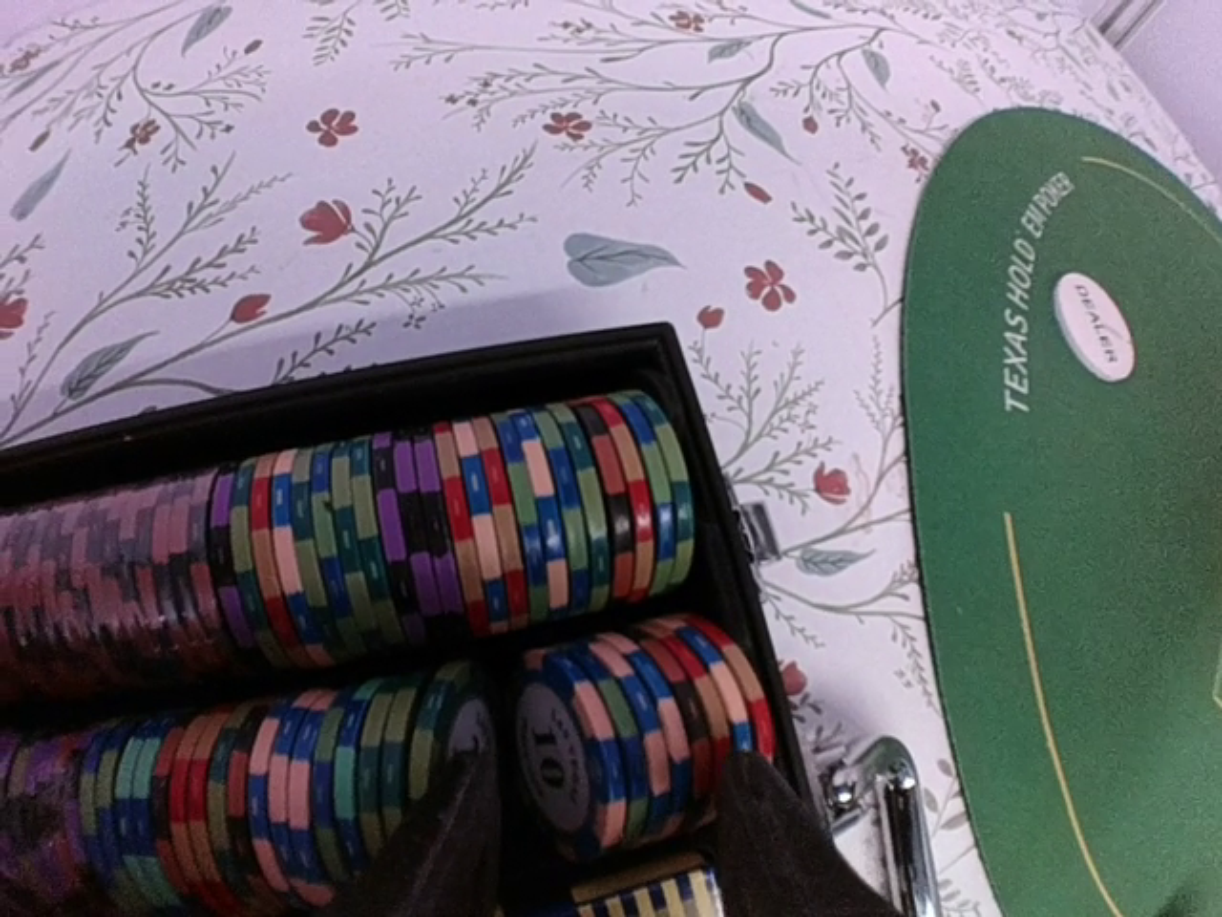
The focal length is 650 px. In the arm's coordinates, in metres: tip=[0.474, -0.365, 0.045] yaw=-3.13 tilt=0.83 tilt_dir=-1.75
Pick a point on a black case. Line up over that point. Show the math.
Black case: at (482, 381)
Where the gripper would land: (607, 779)
Error right in the image ≈ -0.022 m
Error up in the image ≈ 0.070 m
Image right, in the arm's axes = (cos(yaw), sin(yaw)) = (cos(-3.13), sin(-3.13)) = (-1.000, -0.012)
Image up, in the arm's axes = (-sin(yaw), cos(yaw)) = (0.012, -1.000)
Move = error right × image right + error up × image up = -0.022 × (-1.000, -0.012) + 0.070 × (0.012, -1.000) = (0.023, -0.070) m
Target = tip + move = (0.474, -0.365) + (0.023, -0.070) = (0.497, -0.435) m
Distance to move = √(0.023² + (-0.070)²) = 0.074 m
Already lined up (within 0.02 m)? 0.074 ≥ 0.02, so no
